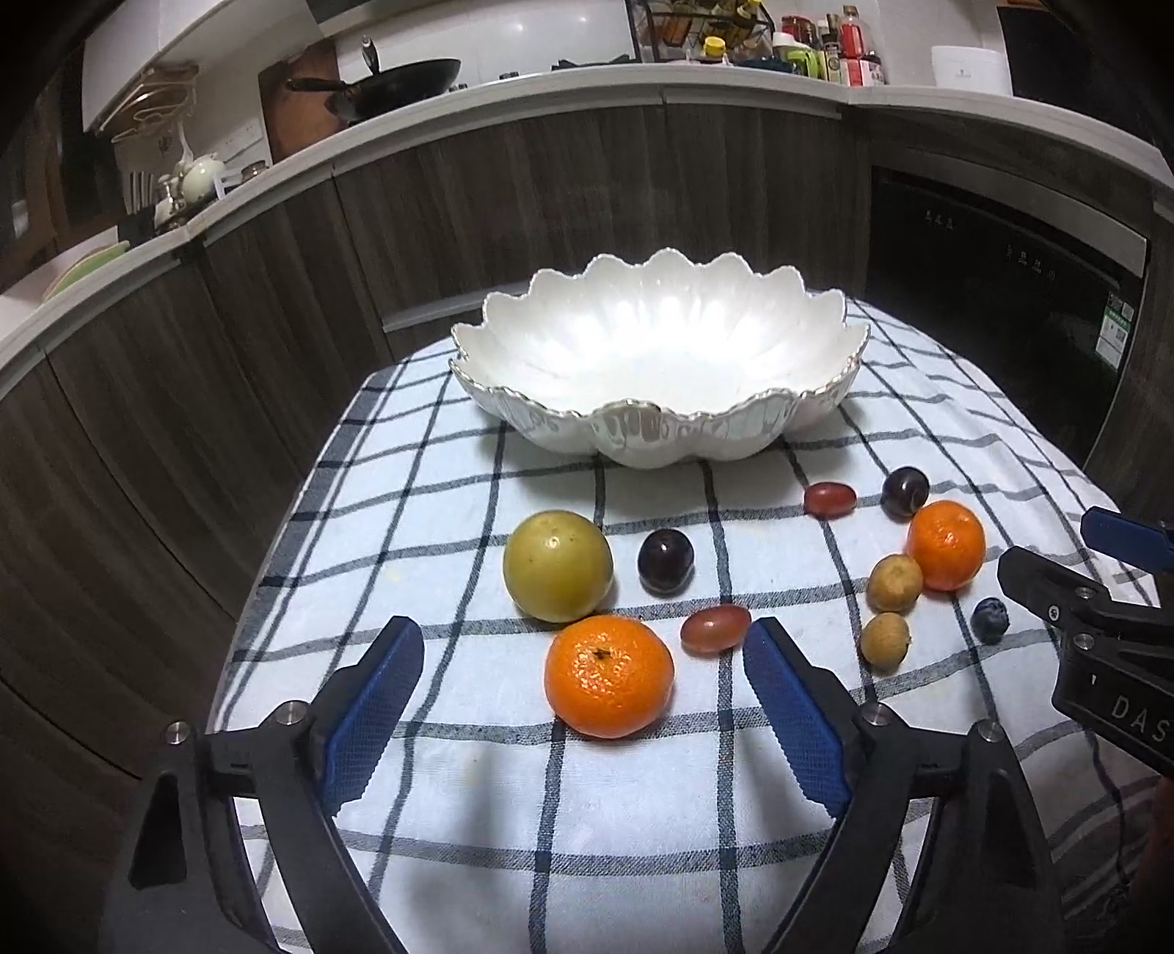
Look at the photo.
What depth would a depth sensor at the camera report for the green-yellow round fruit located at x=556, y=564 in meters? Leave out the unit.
0.174

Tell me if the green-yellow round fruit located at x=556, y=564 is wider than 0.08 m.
No

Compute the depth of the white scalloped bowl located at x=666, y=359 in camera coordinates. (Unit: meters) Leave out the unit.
0.349

